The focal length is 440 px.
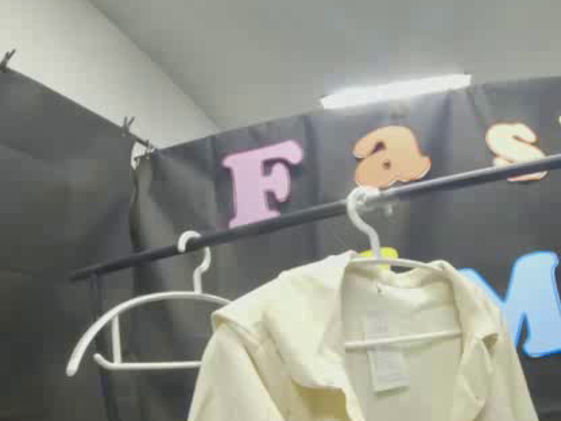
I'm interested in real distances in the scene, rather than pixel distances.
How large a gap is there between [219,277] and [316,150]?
0.577m

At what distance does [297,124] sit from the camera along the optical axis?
1.535 meters

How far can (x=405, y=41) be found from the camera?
249.2 centimetres

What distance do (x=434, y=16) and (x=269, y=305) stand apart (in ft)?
8.235

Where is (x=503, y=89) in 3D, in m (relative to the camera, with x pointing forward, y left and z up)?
(1.279, -0.744, 0.490)

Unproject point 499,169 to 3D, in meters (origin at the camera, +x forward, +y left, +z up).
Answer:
(0.477, -0.265, 0.064)

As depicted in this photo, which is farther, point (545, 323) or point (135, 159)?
point (135, 159)

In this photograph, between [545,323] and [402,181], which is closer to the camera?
[545,323]

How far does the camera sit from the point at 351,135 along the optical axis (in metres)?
1.431

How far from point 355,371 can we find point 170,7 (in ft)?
8.866

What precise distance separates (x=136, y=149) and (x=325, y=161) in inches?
33.66

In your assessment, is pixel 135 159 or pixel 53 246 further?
pixel 135 159

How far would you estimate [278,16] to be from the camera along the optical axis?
2.459m

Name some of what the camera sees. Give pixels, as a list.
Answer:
- empty hanger (140, 324)
- white hanger (359, 221)

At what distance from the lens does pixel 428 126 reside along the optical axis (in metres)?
1.329

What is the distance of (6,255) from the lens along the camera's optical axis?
0.944m

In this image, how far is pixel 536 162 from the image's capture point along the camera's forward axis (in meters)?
0.459

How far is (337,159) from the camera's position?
1.402 m
